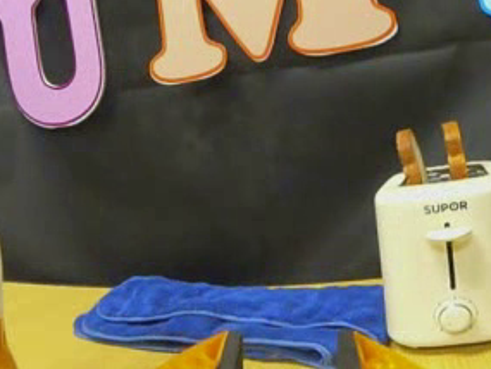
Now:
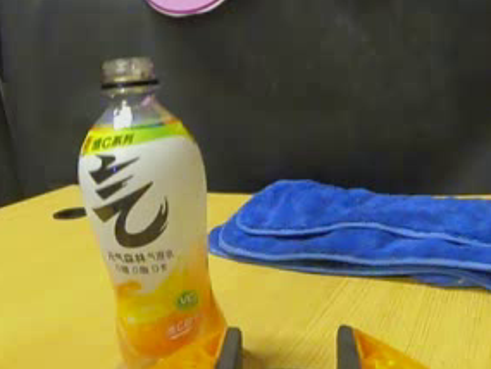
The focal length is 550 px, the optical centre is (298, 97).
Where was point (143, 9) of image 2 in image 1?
[19, 120]
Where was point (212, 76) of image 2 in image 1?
[78, 182]
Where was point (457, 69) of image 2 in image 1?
[289, 174]
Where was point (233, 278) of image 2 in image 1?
[91, 355]
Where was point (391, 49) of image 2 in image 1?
[231, 157]
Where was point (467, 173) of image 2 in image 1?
[307, 264]
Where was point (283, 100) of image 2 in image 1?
[140, 204]
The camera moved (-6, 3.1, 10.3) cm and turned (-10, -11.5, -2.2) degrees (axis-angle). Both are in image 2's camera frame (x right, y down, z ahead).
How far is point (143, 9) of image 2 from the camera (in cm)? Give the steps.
Match in image 1: (19, 120)
Lens distortion: too large to triangulate
Depth ≈ 89.0 cm
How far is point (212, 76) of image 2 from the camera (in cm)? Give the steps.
Match in image 1: (78, 182)
Lens distortion: too large to triangulate
Depth ≈ 84.1 cm
